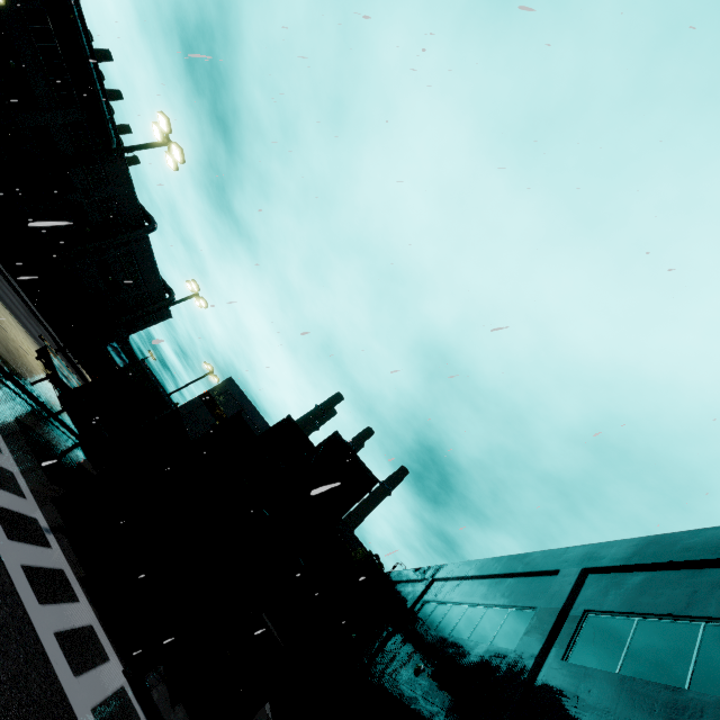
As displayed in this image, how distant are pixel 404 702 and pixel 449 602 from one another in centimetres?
471

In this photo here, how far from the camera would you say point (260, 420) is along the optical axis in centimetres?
3325

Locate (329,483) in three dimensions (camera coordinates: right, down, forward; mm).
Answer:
(-1550, 6170, 18031)

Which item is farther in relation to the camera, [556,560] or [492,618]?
[492,618]

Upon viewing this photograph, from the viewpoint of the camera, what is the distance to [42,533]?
834cm

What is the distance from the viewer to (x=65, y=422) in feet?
56.8

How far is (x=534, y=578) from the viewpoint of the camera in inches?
496

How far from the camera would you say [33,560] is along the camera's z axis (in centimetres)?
721

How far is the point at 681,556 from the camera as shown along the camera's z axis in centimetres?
837

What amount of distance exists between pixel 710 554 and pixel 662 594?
1395mm

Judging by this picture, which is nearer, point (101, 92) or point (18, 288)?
point (101, 92)

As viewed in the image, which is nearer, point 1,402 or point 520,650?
point 520,650

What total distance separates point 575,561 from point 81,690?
12553 millimetres

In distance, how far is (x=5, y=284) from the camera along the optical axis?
32750 mm

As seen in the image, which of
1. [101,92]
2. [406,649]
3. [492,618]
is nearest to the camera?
[492,618]

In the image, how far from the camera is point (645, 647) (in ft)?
25.0

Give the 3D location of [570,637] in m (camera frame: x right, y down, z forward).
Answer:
(5.40, 7.10, 9.21)

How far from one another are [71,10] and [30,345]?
2674 centimetres

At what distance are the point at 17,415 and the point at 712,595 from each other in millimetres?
19567

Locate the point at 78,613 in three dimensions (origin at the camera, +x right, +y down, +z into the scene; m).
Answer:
(-5.94, 5.35, 7.59)

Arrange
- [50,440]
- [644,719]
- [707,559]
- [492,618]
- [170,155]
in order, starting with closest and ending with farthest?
[644,719] → [707,559] → [492,618] → [50,440] → [170,155]

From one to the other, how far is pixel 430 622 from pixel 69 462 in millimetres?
16987

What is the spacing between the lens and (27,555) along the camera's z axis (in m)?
7.14
